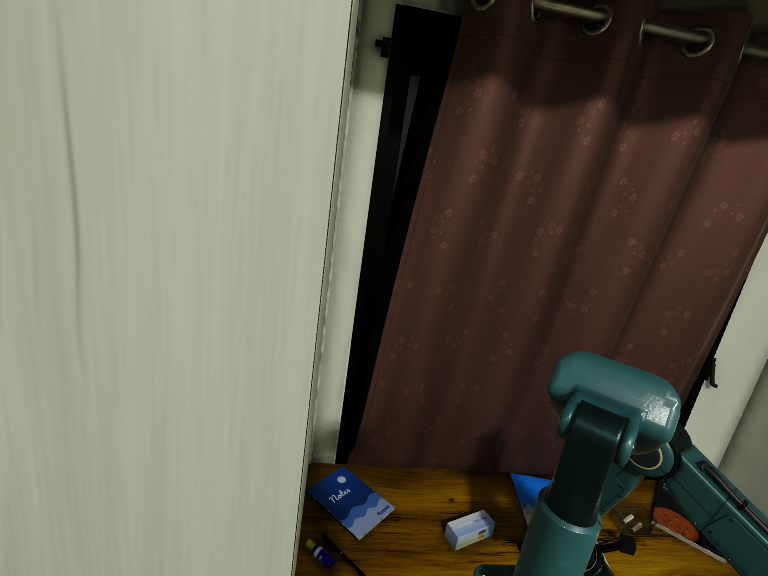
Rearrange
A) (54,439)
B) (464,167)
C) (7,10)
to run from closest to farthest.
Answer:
(7,10) < (54,439) < (464,167)

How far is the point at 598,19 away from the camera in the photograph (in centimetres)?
72.7

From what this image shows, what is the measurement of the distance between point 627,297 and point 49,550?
109.8 cm

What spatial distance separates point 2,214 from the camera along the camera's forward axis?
1.011 ft

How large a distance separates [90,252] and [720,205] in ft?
3.844

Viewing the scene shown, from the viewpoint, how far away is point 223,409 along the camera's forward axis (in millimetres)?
376

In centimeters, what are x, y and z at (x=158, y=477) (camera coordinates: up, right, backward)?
(-18.8, -22.4, -39.1)

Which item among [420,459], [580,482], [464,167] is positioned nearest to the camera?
[580,482]

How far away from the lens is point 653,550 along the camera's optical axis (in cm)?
94.3

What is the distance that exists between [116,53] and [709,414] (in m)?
1.527

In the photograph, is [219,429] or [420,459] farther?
[420,459]

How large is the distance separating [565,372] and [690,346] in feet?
3.376

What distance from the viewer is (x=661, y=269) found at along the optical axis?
0.974 metres

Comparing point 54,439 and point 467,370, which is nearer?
point 54,439

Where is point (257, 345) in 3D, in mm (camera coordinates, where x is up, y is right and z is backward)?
(-53, -116, -360)

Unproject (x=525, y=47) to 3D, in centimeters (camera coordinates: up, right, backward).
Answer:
(44.8, 26.4, -73.2)

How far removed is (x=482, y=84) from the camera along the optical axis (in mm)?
734

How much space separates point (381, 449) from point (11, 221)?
940 millimetres

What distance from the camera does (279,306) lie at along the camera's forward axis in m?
0.351

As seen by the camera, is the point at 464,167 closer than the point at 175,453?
No

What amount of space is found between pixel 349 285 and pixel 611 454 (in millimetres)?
767

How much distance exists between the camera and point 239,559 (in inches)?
16.95

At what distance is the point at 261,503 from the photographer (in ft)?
1.351
